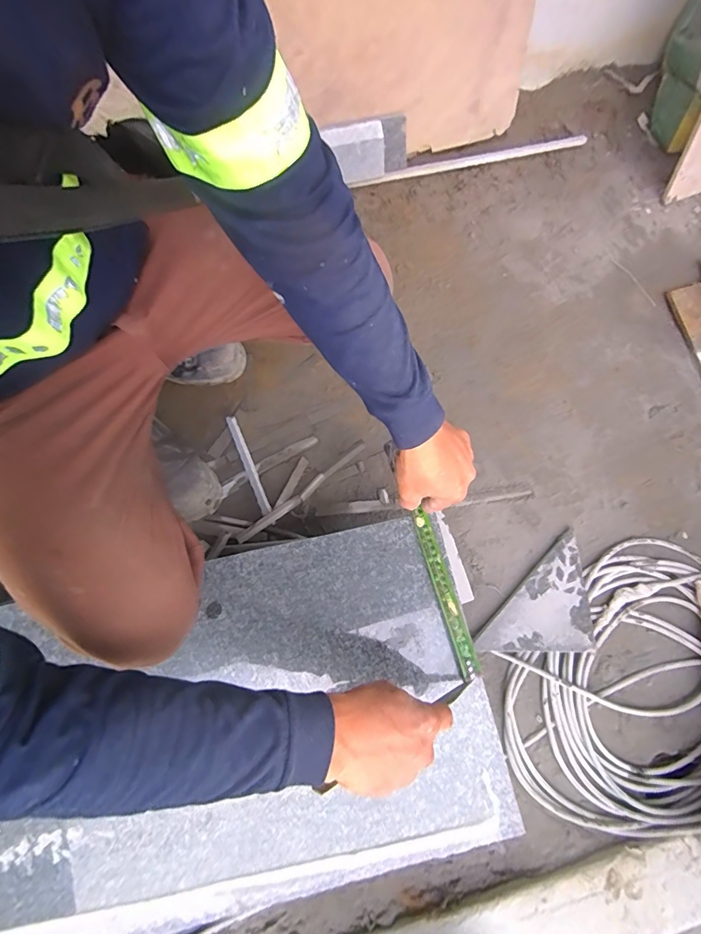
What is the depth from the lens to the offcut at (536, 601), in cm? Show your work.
Edge pixels: (567, 529), (567, 653)
Real size across the line of sight ≈ 21.0 cm
Size in pixels = 653 − 529 = 124 px
Focal length ≈ 430 px
Distance = focal length × real size / size in pixels = 430 × 21.0 / 124 = 72.8 cm
